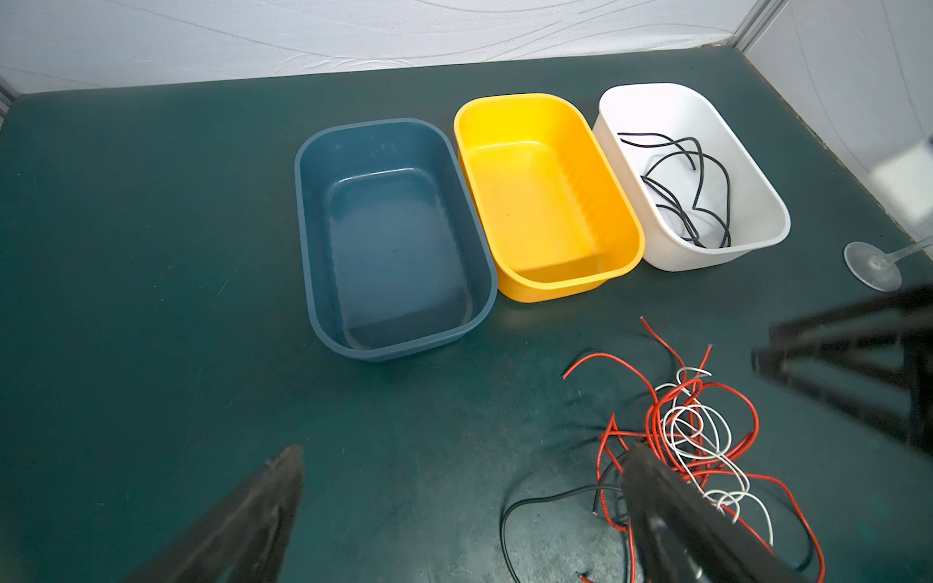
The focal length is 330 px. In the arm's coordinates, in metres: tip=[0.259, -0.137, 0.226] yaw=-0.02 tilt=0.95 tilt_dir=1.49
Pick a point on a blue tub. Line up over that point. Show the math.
Blue tub: at (400, 270)
Where the gripper would land: (435, 464)
Error right in the picture: about -0.044 m
Error up in the picture: about 0.178 m
Picture right, in the arm's axes = (cos(yaw), sin(yaw)) = (cos(-0.02), sin(-0.02)) = (1.000, -0.020)
Picture up, in the arm's axes = (-sin(yaw), cos(yaw)) = (0.020, 1.000)
Move = error right * picture right + error up * picture up = -0.044 * (1.000, -0.020) + 0.178 * (0.020, 1.000) = (-0.040, 0.179) m
Target = tip + move = (0.259, -0.137) + (-0.040, 0.179) = (0.219, 0.042) m
Length of the move = sqrt((-0.040)^2 + 0.179^2) = 0.183 m
Lined up before the move (within 0.02 m)? 0.183 >= 0.02, so no
